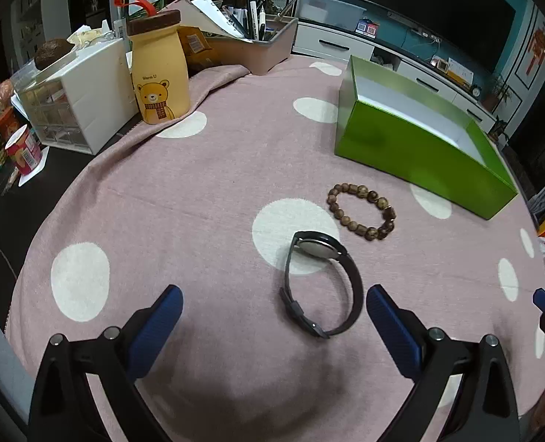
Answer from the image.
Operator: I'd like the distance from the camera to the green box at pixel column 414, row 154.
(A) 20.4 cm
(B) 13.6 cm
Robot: (A)
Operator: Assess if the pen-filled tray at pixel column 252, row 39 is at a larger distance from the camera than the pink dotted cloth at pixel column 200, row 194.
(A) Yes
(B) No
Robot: (A)
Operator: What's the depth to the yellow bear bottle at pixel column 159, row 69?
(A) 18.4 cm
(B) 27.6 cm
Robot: (A)
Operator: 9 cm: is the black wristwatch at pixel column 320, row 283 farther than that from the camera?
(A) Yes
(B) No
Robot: (A)
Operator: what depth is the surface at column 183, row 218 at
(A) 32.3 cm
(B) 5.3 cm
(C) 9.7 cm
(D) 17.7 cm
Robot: (D)
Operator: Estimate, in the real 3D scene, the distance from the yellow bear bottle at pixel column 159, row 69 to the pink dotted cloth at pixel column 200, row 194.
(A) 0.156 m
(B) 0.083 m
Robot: (A)
